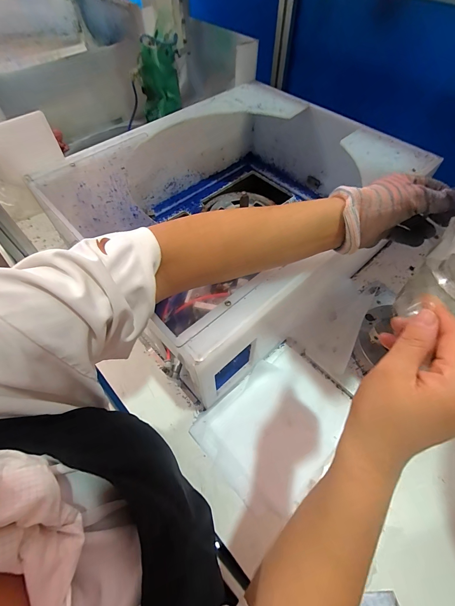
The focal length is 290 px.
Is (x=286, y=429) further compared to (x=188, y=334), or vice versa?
(x=286, y=429)

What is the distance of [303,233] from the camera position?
299 millimetres

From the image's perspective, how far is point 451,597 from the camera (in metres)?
0.336

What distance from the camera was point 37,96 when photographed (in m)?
0.778

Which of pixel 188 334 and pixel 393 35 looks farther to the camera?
pixel 393 35

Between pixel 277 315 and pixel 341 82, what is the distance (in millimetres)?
667

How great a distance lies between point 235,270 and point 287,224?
72 mm

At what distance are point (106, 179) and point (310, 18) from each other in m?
0.581

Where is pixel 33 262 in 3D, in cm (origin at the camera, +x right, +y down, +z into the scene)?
(-15.6, -3.3, 22.9)

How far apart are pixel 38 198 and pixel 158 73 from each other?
518 mm

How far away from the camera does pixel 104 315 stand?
230mm

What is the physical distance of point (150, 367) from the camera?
0.493 m

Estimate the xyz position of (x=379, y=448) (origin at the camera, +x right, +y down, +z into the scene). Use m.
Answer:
(0.105, 0.101, 0.198)

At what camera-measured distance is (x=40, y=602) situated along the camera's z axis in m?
0.161

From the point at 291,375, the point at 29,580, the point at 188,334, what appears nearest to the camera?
the point at 29,580

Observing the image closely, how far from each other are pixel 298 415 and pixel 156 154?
56.2 cm

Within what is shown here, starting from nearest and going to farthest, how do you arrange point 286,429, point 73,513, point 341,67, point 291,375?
point 73,513 → point 286,429 → point 291,375 → point 341,67

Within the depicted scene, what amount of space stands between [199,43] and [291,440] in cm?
88.1

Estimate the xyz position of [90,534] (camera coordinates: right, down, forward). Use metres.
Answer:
(-0.101, 0.172, 0.212)

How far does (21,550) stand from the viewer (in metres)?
0.167

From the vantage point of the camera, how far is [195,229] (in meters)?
0.279

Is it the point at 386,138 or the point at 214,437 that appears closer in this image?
the point at 214,437

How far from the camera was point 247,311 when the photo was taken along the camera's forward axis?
333mm
